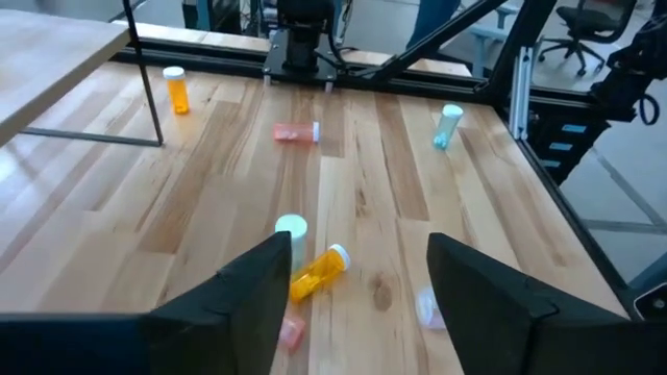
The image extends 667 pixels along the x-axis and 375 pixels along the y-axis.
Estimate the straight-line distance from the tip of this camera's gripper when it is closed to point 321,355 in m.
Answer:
0.20

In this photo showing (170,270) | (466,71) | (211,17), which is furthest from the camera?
(211,17)

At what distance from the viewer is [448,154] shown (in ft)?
1.65

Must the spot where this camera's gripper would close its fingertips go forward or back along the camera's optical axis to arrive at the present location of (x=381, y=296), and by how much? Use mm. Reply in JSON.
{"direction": "forward", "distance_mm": 210}

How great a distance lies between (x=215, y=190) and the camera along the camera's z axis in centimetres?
39.1

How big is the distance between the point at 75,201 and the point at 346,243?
0.29 metres

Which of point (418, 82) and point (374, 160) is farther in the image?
point (418, 82)

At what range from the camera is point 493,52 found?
1.73 meters

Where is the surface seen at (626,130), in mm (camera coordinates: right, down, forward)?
(2248, -460, 2576)

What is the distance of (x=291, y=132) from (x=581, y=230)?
1.298 ft

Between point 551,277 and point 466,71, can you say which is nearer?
point 551,277

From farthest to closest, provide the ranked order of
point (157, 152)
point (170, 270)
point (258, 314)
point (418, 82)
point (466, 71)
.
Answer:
point (466, 71) > point (418, 82) > point (157, 152) > point (170, 270) > point (258, 314)

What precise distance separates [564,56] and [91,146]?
4213 millimetres

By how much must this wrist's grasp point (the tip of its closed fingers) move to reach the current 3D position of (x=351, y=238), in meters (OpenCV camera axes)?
(0.007, 0.032, 0.255)

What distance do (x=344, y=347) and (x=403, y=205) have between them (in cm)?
18.8

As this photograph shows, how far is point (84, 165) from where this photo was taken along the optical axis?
0.39 meters

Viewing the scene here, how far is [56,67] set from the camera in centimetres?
26.3

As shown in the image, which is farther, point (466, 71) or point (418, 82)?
point (466, 71)

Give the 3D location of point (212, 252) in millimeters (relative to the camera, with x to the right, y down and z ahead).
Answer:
(-121, 61, 330)

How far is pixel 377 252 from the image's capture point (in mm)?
355

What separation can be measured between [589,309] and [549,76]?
12.021ft

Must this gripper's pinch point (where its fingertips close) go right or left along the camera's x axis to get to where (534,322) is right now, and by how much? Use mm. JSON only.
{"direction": "right", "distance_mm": 25}

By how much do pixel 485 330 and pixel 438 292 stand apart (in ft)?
0.08

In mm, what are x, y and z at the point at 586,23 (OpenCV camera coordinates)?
(2358, -1571, 3140)

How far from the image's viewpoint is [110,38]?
0.31 metres

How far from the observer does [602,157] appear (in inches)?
88.33

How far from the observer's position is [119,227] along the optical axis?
336 millimetres
